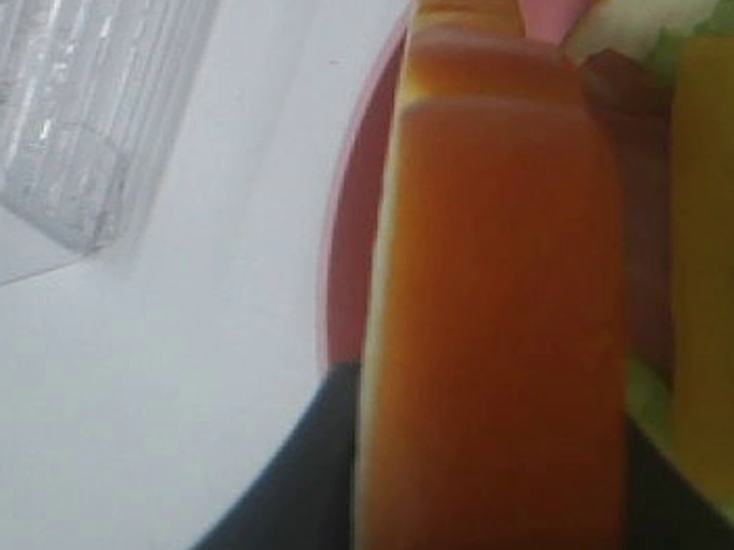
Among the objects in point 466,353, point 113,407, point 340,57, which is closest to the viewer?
point 466,353

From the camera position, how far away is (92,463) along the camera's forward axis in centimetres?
31.5

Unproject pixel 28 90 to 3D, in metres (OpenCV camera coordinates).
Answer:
(-0.086, -0.047, 0.270)

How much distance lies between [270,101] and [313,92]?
0.045 feet

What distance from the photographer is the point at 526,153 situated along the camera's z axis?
8.2 centimetres

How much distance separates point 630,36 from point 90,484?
0.21 meters

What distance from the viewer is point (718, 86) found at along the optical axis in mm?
175

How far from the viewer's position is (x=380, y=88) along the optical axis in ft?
0.71

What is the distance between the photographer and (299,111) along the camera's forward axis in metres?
0.26

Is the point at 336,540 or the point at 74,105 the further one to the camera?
the point at 74,105

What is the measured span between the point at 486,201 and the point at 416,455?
20 millimetres

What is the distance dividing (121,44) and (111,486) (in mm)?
125

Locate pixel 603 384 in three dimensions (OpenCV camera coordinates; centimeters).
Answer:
(1.7, 0.8, 7.6)

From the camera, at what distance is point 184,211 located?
0.29 meters

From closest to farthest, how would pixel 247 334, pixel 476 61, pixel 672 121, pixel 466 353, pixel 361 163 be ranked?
pixel 466 353, pixel 476 61, pixel 672 121, pixel 361 163, pixel 247 334

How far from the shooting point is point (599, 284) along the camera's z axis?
7.7 cm

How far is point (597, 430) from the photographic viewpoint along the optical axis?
0.247ft

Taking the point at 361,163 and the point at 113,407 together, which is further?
the point at 113,407

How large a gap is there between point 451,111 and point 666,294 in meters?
0.11

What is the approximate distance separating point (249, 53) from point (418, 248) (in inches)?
7.97

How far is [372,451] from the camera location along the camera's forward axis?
7.7cm

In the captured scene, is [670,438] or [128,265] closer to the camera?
[670,438]

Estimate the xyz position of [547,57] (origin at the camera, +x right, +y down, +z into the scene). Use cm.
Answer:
(1.8, -2.2, 10.4)
